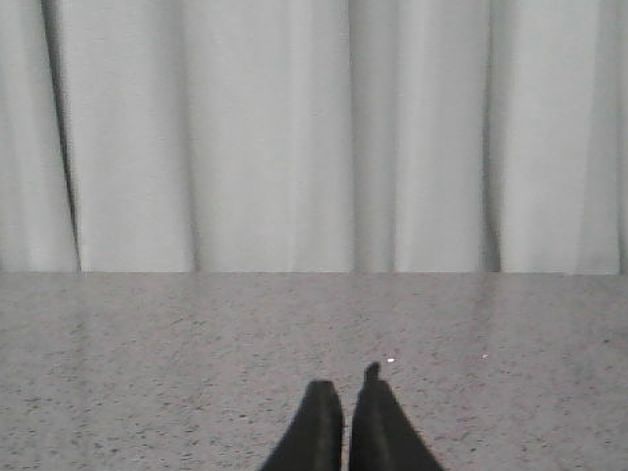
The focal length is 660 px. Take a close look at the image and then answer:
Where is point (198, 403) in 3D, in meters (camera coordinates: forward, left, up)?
(0.408, 0.071, -0.103)

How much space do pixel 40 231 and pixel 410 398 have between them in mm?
398

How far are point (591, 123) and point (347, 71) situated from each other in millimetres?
244

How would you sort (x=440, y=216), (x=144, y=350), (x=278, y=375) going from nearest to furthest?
(x=278, y=375) < (x=144, y=350) < (x=440, y=216)

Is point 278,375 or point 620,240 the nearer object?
point 278,375

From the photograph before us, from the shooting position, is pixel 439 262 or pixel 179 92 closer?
pixel 179 92

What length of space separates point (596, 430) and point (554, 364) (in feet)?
0.28

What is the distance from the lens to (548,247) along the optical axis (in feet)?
2.22

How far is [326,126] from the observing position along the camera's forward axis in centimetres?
61.3

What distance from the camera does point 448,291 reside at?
616 millimetres

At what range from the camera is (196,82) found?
63.1cm

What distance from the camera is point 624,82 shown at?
67.4 cm

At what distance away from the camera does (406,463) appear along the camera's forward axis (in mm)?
83

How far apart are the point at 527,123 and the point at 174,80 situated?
1.123 feet

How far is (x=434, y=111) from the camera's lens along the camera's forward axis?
62.4 centimetres

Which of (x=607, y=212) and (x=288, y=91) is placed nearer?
(x=288, y=91)

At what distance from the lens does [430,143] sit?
63.4cm

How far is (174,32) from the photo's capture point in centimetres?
60.3

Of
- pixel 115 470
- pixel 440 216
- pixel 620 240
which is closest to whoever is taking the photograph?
pixel 115 470

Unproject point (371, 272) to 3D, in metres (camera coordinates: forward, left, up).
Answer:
(0.663, -0.058, -0.038)

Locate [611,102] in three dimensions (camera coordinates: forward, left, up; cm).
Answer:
(63.9, -29.4, 13.2)

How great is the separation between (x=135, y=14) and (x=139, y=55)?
3.4 centimetres

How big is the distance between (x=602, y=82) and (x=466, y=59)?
133 millimetres
